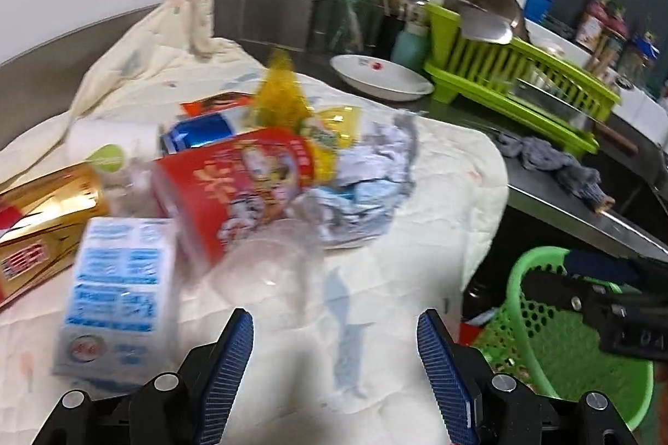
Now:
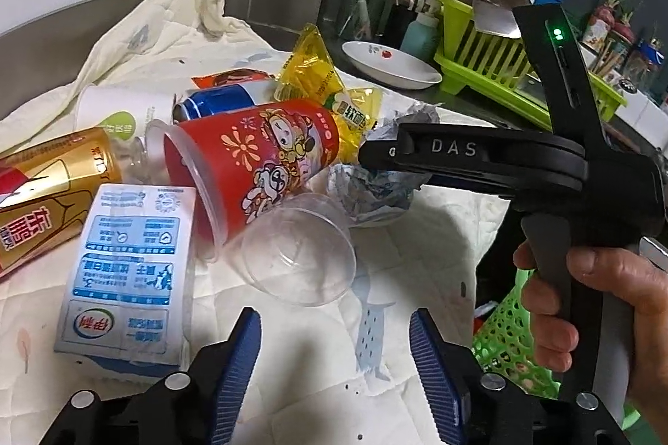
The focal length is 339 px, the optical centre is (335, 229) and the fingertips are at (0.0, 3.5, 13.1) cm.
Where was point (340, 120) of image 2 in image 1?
[314, 145]
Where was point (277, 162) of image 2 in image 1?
[253, 192]
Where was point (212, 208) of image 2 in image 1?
[191, 240]
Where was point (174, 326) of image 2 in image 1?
[159, 351]
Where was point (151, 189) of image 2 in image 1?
[137, 222]
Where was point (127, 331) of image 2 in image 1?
[116, 355]
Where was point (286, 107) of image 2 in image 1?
[260, 137]
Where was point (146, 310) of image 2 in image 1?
[133, 337]
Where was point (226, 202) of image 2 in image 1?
[204, 233]
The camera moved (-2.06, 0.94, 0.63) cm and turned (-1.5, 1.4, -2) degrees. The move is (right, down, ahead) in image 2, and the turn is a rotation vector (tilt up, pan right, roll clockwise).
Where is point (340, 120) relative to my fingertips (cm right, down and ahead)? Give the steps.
Match in image 1: (314, 145)
Lens distortion: small
With the camera's turn undone = (314, 145) rotated by (1.5, -1.4, 2) degrees = (309, 135)
Shift in x = 309 - 340 = -31 px
Pixels from centre = 309 - 335 = -26 px
Depth = (focal length * move right - pixels from centre * move ahead) / shift = (339 * (-2.06) - (-26) * 0.63) / (-31) = (-698.34 - (-16.38)) / (-31) = -681.96 / (-31) = 22.0 cm
Right of the camera: about 0.3 cm
Down from the camera: about -7.3 cm
Offset = (right, down, depth) - fingertips = (0.3, -7.3, 22.0) - (0.0, 3.5, 13.1) = (0.3, -10.8, 8.9) cm
Would closing now pinch that exact spot? no
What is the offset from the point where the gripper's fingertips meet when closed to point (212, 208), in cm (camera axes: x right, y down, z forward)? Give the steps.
Match in image 1: (191, 240)
Lens distortion: too large to triangulate
Depth by eye: about 16.1 cm
Right of the camera: about -6.1 cm
Down from the camera: about -1.1 cm
Offset = (right, down, depth) - fingertips = (-6.1, -1.1, 16.1) - (0.0, 3.5, 13.1) = (-6.1, -4.6, 3.0) cm
Would closing now pinch that exact spot? no
